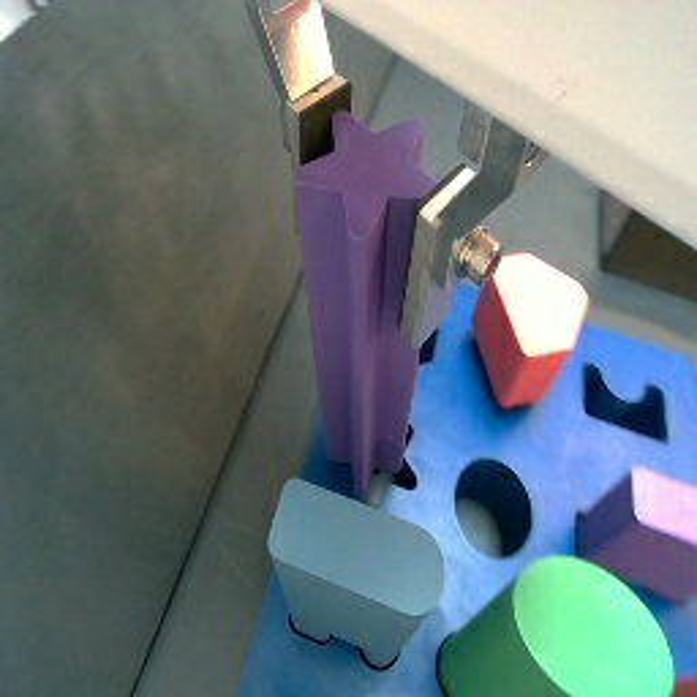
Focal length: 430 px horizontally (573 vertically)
Can you tell how far the spot at (665, 390) is from the camera?
[a] 50 cm [b] 8 cm [c] 15 cm [d] 27 cm
-> [d]
The spot at (311, 518) is how far from the camera?
[a] 20 cm [b] 31 cm [c] 13 cm
-> [c]
As seen in the photo, which lies farther from the camera: the spot at (374, 211) or the spot at (603, 483)?
[a] the spot at (374, 211) [b] the spot at (603, 483)
-> [b]
Checking: how far is the spot at (25, 186) from my camera right now?
[a] 46 cm [b] 22 cm
-> [b]
What's the spatial distance between the spot at (412, 426) and the spot at (374, 211)?
[a] 2 cm [b] 4 cm [c] 16 cm [d] 8 cm
-> [c]
Identify whichever of the spot at (238, 31) and the spot at (412, 426) lies farther from the camera.
[a] the spot at (412, 426) [b] the spot at (238, 31)
-> [b]
